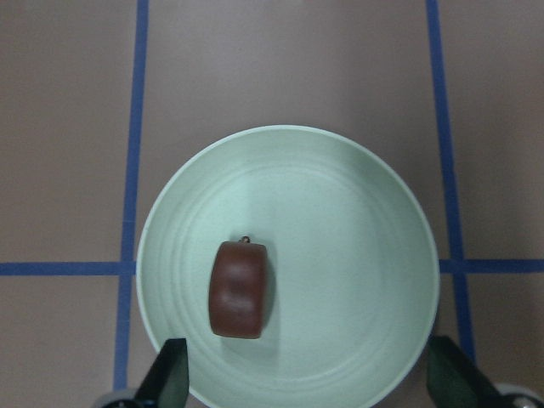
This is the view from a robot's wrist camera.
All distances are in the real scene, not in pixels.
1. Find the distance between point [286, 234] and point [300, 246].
14 millimetres
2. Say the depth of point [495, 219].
295 millimetres
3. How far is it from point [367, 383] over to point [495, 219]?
154 millimetres
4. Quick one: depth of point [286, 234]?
293 millimetres
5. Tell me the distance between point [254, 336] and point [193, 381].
53 millimetres
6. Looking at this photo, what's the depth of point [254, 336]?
257 millimetres
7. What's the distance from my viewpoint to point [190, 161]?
287 millimetres
